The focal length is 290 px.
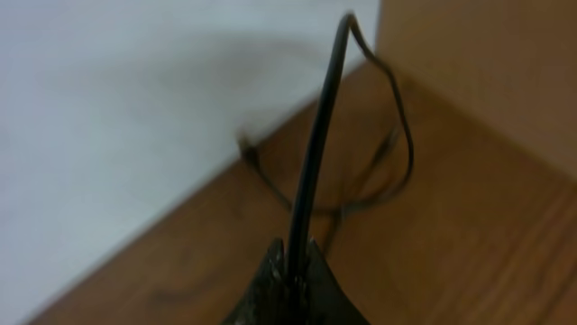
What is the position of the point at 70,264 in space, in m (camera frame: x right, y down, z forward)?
(-0.214, 0.103, 0.289)

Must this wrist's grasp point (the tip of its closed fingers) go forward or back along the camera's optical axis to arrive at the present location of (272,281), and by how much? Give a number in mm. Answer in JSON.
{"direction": "back", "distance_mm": 25}

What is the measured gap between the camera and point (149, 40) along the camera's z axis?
20.1cm

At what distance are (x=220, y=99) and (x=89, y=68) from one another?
0.362 ft

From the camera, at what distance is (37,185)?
0.710 feet

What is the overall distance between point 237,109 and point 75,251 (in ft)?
0.69

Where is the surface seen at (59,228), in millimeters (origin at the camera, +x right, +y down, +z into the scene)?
(-198, 59, 253)

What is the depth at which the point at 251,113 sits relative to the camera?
12.52 inches

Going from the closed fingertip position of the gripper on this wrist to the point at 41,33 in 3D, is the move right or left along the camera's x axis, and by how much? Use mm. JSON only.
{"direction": "left", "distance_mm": 137}

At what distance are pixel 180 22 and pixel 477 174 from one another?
0.33 m

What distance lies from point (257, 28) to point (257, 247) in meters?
0.22

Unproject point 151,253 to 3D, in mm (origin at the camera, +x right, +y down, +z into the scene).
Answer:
(-157, 107, 339)

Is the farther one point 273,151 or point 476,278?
point 273,151

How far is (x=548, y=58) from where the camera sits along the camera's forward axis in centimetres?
23.6

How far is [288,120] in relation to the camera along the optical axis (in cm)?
38.1

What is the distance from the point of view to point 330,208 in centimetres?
33.2

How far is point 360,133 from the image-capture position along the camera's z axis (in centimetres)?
37.3

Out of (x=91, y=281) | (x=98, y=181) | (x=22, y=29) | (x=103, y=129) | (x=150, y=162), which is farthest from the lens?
(x=91, y=281)

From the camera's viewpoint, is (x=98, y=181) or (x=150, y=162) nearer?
(x=98, y=181)

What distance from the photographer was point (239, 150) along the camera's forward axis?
0.35 m

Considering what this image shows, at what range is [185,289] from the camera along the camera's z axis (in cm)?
31.4

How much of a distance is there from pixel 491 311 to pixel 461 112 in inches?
8.33

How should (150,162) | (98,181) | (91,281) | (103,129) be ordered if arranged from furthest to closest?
1. (91,281)
2. (150,162)
3. (98,181)
4. (103,129)

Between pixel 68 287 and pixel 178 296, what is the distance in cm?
12.0

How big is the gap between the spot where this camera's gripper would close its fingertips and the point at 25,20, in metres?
0.19

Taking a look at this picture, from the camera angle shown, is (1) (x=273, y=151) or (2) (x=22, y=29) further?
(1) (x=273, y=151)

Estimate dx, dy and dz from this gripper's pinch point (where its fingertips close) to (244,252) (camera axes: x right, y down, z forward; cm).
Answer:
(-4.5, 6.6, 22.9)
